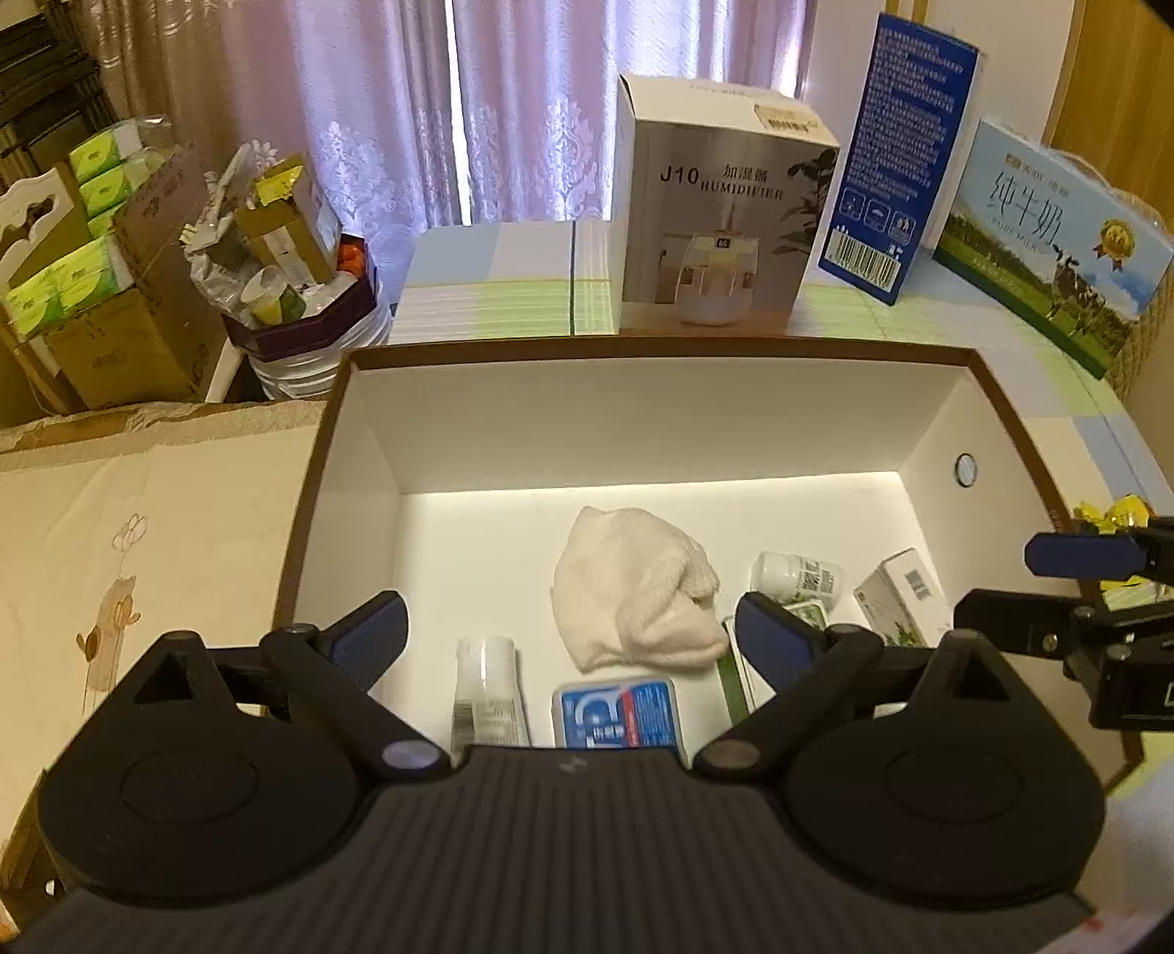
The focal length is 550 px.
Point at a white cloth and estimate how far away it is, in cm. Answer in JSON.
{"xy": [633, 588], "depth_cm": 24.0}
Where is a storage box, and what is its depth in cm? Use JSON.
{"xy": [723, 170], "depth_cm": 29.2}
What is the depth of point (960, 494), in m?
0.27
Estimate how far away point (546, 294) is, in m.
0.45
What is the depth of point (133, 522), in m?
0.62
